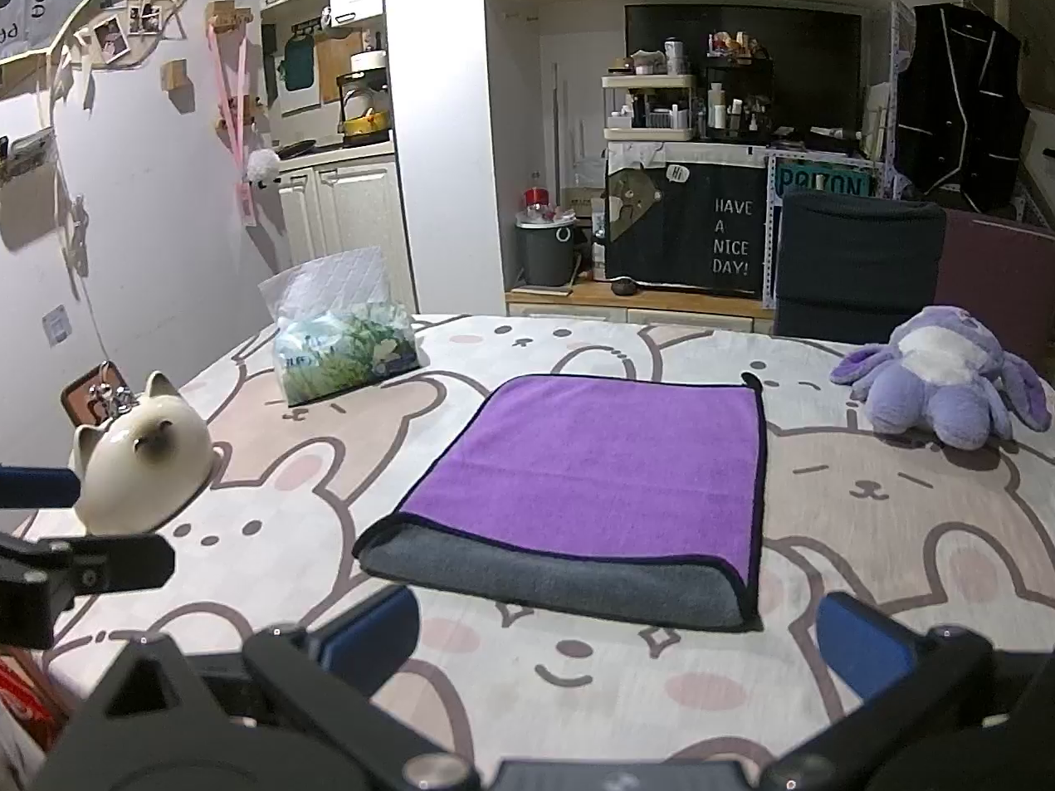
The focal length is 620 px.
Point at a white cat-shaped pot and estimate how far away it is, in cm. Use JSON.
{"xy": [143, 466], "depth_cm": 46.3}
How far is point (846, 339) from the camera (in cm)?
139.2
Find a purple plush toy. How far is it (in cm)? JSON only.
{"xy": [940, 373], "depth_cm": 56.7}
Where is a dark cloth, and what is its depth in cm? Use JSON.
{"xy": [963, 114], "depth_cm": 160.7}
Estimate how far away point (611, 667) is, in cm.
38.0
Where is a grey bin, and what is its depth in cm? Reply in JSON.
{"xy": [548, 246], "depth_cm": 239.3}
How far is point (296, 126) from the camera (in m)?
2.654
